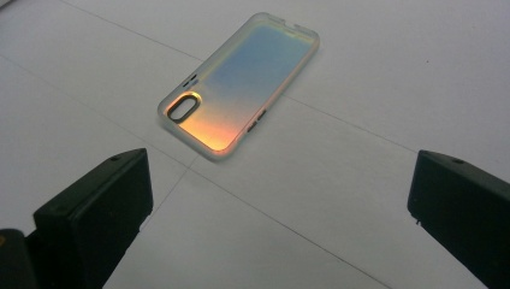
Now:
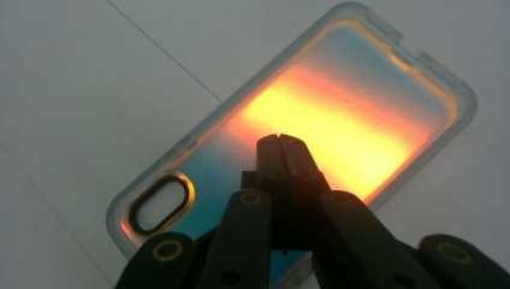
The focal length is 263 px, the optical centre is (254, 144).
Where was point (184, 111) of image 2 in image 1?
[188, 69]
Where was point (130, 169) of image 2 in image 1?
[164, 98]
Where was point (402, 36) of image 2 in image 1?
[285, 23]
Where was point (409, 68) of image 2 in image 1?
[291, 33]
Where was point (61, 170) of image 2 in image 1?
[124, 107]
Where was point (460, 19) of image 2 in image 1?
[308, 13]
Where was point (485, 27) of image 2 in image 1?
[319, 14]
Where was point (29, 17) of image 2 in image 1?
[94, 47]
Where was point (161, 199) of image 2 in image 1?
[183, 106]
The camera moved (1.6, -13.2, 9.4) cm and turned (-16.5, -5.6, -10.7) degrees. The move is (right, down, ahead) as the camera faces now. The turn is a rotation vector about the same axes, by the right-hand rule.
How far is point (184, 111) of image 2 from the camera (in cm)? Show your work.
Same point in image 1: (188, 69)
Lens distortion: small
Without the rotation = (188, 69) rotated by (16.5, 5.6, 10.7) degrees = (232, -31)
Disparity in y = -31 - 111 = -142 px
Pixels from centre = -31 - 144 = -175 px
Depth = (focal length * move down - pixels from centre * move ahead) / disparity = (263 * (-13.2) - (-175) * 9.4) / (-142) = (-3471.6 - (-1645)) / (-142) = -1826.6 / (-142) = 12.9 cm
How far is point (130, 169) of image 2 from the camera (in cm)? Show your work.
Same point in image 1: (164, 98)
Lens distortion: small
Without the rotation = (164, 98) rotated by (16.5, 5.6, 10.7) degrees = (202, 1)
Disparity in y = 1 - 169 = -168 px
Pixels from centre = 1 - 144 = -143 px
Depth = (focal length * move down - pixels from centre * move ahead) / disparity = (263 * (-13.2) - (-143) * 9.4) / (-168) = (-3471.6 - (-1344.2)) / (-168) = -2127.4 / (-168) = 12.7 cm
